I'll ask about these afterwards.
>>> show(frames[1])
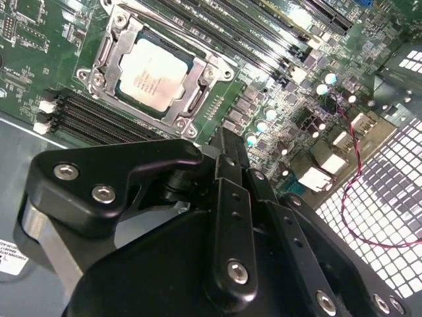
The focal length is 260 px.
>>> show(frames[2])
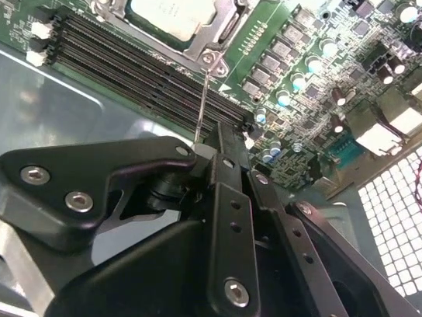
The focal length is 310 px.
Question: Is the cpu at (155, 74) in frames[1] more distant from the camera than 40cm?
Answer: No

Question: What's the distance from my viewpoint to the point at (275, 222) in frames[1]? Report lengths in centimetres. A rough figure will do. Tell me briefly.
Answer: It's roughly 9cm from the lens.

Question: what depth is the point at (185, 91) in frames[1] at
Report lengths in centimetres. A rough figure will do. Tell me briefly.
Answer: The point at (185, 91) in frames[1] sits about 20cm away.

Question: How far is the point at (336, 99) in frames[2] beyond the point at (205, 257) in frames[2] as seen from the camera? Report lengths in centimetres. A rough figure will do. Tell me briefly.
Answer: The gap is 13cm.

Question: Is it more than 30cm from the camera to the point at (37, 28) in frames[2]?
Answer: No

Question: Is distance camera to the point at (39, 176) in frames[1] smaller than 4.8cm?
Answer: No

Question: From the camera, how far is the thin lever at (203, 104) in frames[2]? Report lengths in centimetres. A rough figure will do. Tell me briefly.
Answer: The depth is 21cm.

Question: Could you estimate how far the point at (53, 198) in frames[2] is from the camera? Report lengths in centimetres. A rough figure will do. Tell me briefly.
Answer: 7cm, roughly.

